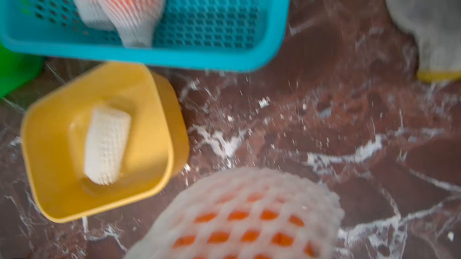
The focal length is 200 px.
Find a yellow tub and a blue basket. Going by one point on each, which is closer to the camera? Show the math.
Yellow tub: pixel (123, 86), depth: about 30.9 cm
Blue basket: pixel (222, 26), depth: about 27.9 cm
Depths: 27.9 < 30.9
Closer: blue basket
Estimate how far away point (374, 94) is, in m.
0.23
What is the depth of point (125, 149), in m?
0.33
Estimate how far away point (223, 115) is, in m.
0.28
